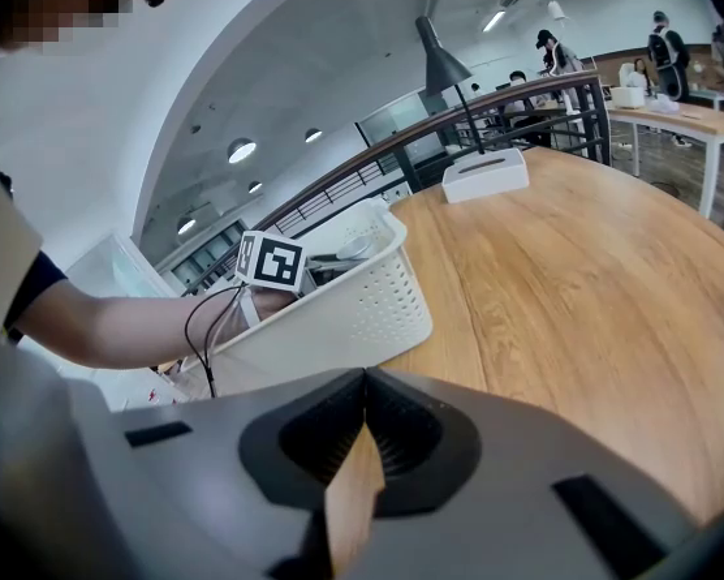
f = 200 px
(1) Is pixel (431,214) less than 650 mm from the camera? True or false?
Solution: true
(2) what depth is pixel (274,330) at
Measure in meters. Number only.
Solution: 0.192
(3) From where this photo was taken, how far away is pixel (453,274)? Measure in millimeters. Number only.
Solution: 301
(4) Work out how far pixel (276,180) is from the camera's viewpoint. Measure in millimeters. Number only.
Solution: 5490
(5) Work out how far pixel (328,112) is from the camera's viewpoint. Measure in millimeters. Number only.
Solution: 4086
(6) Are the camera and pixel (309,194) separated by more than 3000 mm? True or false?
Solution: false
